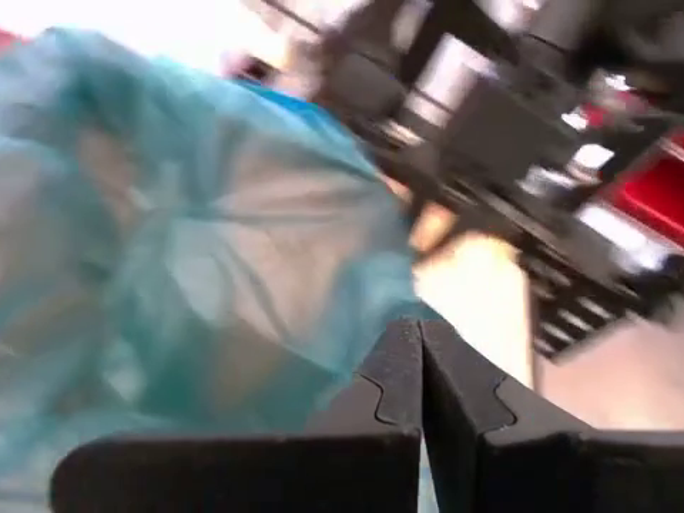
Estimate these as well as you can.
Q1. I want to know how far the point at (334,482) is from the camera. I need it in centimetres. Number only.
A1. 3.5

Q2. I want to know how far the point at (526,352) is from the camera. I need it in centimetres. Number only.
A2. 57.9

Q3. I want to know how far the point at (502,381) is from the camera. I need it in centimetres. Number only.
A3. 7.0

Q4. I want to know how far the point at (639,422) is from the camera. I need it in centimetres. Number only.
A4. 167.8

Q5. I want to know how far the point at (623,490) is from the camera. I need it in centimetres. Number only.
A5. 3.5

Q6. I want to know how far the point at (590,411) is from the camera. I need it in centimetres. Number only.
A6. 160.6

